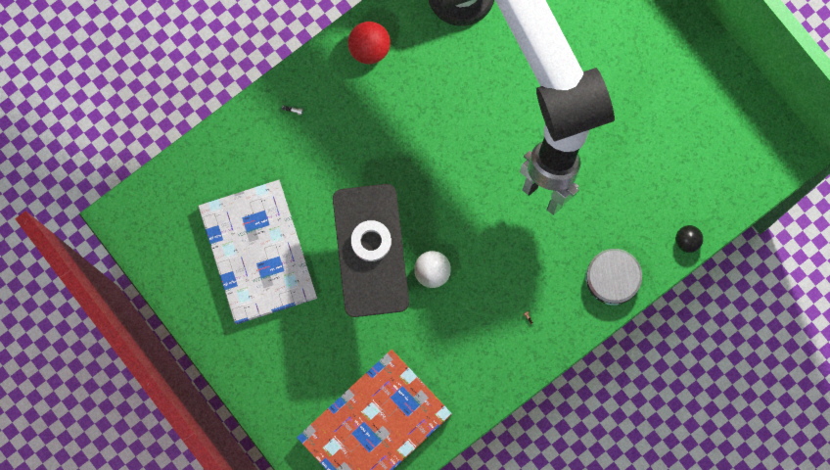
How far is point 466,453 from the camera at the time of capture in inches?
152.45

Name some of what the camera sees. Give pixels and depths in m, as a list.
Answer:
- ball (432, 269): 3.114 m

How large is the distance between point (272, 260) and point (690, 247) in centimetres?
64.6

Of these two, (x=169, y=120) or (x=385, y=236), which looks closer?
(x=385, y=236)

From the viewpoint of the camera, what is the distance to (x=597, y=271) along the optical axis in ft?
10.29

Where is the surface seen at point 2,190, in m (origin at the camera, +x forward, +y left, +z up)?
(3.949, 0.801, 0.086)

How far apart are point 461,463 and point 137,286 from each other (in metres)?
0.94

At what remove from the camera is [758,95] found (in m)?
3.21

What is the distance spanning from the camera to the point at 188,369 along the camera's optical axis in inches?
153.43

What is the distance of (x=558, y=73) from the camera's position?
287.2cm

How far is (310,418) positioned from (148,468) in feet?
2.71

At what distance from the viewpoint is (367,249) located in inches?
120.09

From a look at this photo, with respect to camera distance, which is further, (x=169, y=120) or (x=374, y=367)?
(x=169, y=120)

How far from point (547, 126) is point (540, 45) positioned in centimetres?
13.0

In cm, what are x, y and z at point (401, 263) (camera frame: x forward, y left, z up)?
(304.7, 2.0, -4.3)

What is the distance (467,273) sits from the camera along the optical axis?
317.0cm

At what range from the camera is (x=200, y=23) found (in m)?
4.00

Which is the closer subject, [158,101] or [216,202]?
[216,202]
